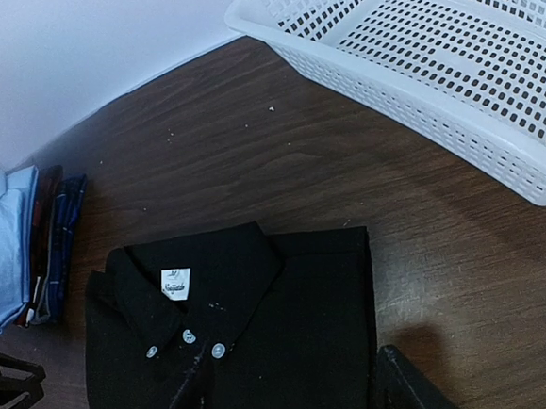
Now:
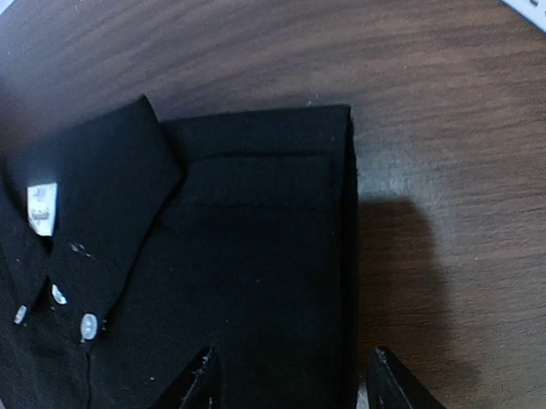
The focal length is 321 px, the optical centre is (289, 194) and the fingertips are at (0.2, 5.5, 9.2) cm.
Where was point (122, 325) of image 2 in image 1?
[243, 347]
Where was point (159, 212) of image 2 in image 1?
[271, 283]
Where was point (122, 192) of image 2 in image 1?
[247, 273]
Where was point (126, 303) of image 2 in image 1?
[248, 334]
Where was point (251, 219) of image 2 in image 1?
[321, 284]
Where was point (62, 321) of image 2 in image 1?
[188, 354]
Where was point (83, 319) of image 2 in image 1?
[214, 347]
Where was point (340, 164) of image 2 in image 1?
[363, 256]
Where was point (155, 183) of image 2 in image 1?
[268, 268]
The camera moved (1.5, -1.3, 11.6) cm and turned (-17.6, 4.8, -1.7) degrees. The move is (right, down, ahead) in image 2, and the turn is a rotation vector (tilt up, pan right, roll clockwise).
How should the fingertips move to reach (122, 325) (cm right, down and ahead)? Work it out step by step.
Same point in image 1: (243, 347)
Lens distortion: too large to triangulate
Depth ≈ 11.0 cm
Right of the camera ≈ -6.8 cm
Down from the camera ≈ 5.3 cm
From the fingertips = (right, down, depth) - fingertips = (-6.8, 5.3, 11.0) - (0.2, 5.5, 9.2) = (-7.0, -0.2, 1.8) cm
Between the fingers? no
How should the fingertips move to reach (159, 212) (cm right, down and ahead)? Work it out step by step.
Same point in image 1: (271, 283)
Lens distortion: small
Without the rotation = (271, 283) rotated by (17.6, -4.8, 1.7) degrees = (244, 182)
Parallax in x = 244 - 159 = 85 px
Pixels from centre = 244 - 289 = -45 px
Depth = (focal length · move right - pixels from centre · move ahead) / parallax = (321 · 1.5 - (-45) · 11.6) / 85 = (481.5 - (-522)) / 85 = 1003.5 / 85 = 11.8 cm
Right of the camera ≈ -5.1 cm
Down from the camera ≈ 0.7 cm
From the fingertips = (right, down, depth) - fingertips = (-5.1, 0.7, 11.8) - (0.2, 5.5, 9.2) = (-5.3, -4.8, 2.6) cm
Between the fingers? no
